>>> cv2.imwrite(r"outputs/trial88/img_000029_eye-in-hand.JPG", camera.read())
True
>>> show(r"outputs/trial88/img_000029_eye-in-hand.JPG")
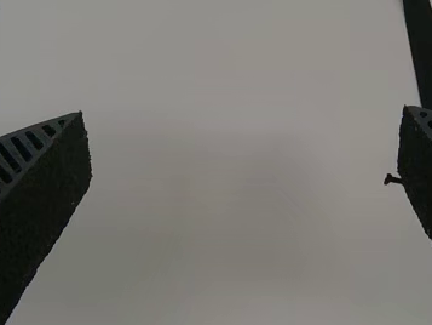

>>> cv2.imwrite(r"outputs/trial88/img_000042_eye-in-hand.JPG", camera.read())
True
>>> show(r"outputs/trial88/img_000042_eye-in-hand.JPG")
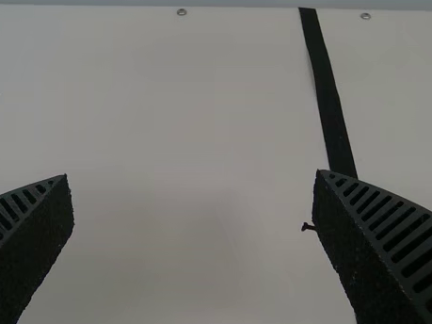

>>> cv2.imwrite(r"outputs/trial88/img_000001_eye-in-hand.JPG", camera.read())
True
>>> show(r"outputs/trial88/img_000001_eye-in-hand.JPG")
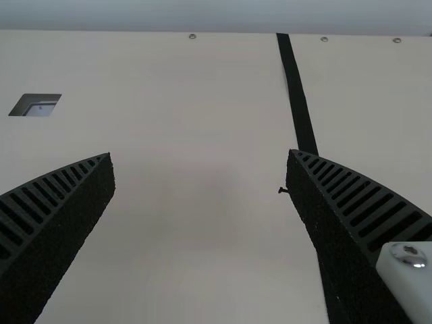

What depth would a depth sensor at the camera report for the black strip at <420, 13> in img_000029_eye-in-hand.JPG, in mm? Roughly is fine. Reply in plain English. The distance from the camera to the black strip at <420, 13> in img_000029_eye-in-hand.JPG is 386mm.
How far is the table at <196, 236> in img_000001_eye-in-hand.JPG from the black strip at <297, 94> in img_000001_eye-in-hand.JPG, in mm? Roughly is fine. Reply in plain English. In the real scene, the table at <196, 236> in img_000001_eye-in-hand.JPG and the black strip at <297, 94> in img_000001_eye-in-hand.JPG are separated by 274mm, point to point.
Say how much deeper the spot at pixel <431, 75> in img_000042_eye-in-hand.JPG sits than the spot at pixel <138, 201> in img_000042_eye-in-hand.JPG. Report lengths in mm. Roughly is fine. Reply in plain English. Behind the spot at pixel <138, 201> in img_000042_eye-in-hand.JPG, at a greater camera distance, sits the spot at pixel <431, 75> in img_000042_eye-in-hand.JPG, by 119mm.
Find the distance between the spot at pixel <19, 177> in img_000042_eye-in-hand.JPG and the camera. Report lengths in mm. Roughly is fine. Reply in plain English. The spot at pixel <19, 177> in img_000042_eye-in-hand.JPG is at a depth of 346mm.
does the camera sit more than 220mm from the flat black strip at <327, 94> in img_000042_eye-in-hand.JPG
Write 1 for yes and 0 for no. 1
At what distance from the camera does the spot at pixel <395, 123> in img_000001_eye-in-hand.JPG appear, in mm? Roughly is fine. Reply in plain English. From where the picture was taken, the spot at pixel <395, 123> in img_000001_eye-in-hand.JPG is about 381mm away.
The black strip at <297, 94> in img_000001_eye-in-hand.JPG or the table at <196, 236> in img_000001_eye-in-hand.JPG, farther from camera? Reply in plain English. Of the black strip at <297, 94> in img_000001_eye-in-hand.JPG and the table at <196, 236> in img_000001_eye-in-hand.JPG, the one sitting further away is the black strip.
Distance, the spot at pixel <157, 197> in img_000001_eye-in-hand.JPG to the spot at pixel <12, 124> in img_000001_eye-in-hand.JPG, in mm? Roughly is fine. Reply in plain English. The distance from the spot at pixel <157, 197> in img_000001_eye-in-hand.JPG to the spot at pixel <12, 124> in img_000001_eye-in-hand.JPG is 256mm.
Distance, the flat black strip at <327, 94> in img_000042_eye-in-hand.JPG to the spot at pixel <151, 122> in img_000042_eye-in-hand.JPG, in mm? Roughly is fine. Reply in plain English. The direct distance between the flat black strip at <327, 94> in img_000042_eye-in-hand.JPG and the spot at pixel <151, 122> in img_000042_eye-in-hand.JPG works out to 199mm.
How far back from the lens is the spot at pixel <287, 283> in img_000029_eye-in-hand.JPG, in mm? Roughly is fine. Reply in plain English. The range from the camera to the spot at pixel <287, 283> in img_000029_eye-in-hand.JPG is 276mm.
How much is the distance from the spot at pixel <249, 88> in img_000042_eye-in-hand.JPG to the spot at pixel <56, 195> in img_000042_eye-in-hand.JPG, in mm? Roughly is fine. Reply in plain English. The actual distance between the spot at pixel <249, 88> in img_000042_eye-in-hand.JPG and the spot at pixel <56, 195> in img_000042_eye-in-hand.JPG is close to 344mm.
